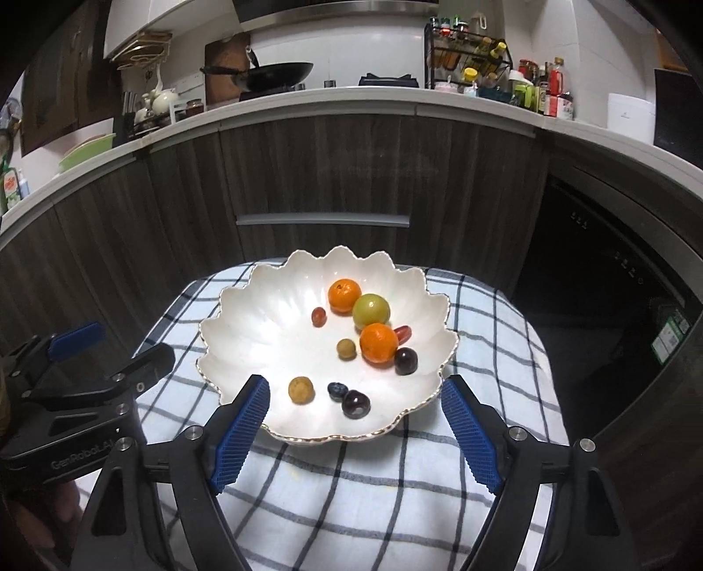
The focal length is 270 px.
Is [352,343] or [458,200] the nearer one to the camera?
[352,343]

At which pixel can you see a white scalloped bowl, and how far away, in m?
(246,334), 0.329 m

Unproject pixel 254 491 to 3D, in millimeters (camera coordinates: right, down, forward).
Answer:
(-95, 178, 197)

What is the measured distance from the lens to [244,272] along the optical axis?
469 mm

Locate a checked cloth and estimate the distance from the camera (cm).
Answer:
(374,492), 20.1 cm

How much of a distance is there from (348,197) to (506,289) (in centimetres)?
63.7

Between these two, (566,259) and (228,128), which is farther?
(228,128)

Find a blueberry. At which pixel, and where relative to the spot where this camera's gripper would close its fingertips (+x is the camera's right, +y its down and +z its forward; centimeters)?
[337, 390], offset (-2.0, 5.3, 14.1)

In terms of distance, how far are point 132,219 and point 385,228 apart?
0.921 metres

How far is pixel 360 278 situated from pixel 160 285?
986 mm

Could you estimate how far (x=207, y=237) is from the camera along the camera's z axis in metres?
0.912

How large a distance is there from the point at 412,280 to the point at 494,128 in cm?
58.2

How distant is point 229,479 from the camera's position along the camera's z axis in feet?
0.215

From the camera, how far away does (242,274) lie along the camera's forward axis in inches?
18.34

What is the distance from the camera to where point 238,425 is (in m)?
0.080

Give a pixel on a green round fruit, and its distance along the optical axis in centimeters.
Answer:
[371,311], 32.2 centimeters

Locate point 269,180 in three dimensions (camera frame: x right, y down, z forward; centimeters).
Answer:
(-27.0, -38.2, 75.2)

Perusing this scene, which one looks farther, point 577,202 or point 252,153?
point 252,153

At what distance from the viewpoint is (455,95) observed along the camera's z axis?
0.506m

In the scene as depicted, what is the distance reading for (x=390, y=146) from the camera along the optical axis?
0.651 m

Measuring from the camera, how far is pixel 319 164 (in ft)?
2.327
